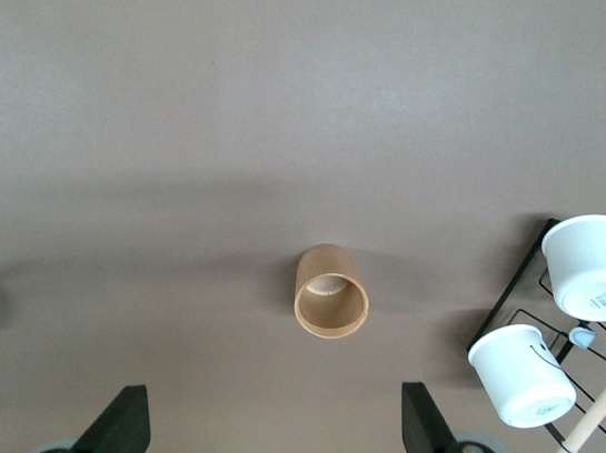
### Camera-to-spot at pixel x=366, y=33 range in meters? Number only.
0.530

### Would you say the spot at pixel x=560, y=386 sits under 1 meter away from the camera? True or false?
True

### How much distance separates the camera from the spot at pixel x=536, y=84 in meters? Number only.
0.544

### is the spot at pixel x=400, y=7 behind the spot at pixel x=398, y=411 depth-wise
True or false?
False

### The spot at pixel x=400, y=7 to the spot at pixel x=597, y=4, how far in meters? Number only.
0.240

### What's the z-distance of the spot at pixel x=597, y=4 from the camera in meters? Number only.
0.522

### Along the viewing direction, how far away is the spot at pixel x=75, y=450 in meters? Number only.
0.113

### What is the true 3D distance from the spot at pixel x=536, y=84 to the spot at pixel x=366, y=33 in meters? Number only.
0.227

